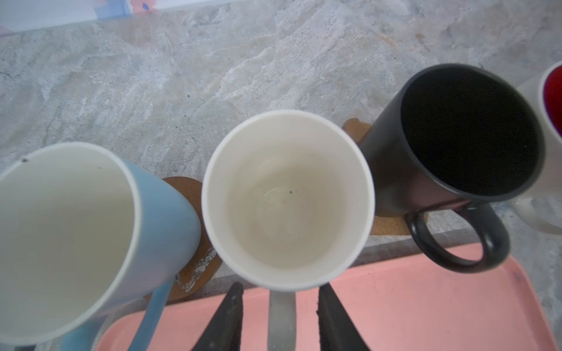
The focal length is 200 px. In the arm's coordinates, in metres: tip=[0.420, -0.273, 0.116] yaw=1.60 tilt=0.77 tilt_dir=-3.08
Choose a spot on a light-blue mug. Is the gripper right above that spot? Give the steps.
Light-blue mug: at (61, 237)
Going straight down, the gripper lands at: (274, 294)
Error right in the image ≈ -0.131 m
Error up in the image ≈ 0.026 m
Image right, in the arm's axes = (cos(yaw), sin(yaw)) = (cos(1.60), sin(1.60)) = (-0.029, 1.000)
Image up, in the arm's axes = (-sin(yaw), cos(yaw)) = (-1.000, -0.029)
Move = error right * image right + error up * image up = -0.131 * (-0.029, 1.000) + 0.026 * (-1.000, -0.029) = (-0.022, -0.132) m
Target = tip + move = (0.420, -0.273) + (-0.022, -0.132) = (0.398, -0.405) m
Length of the move = sqrt((-0.022)^2 + (-0.132)^2) = 0.134 m
Lined up (within 0.02 m)? 0.134 >= 0.02, so no
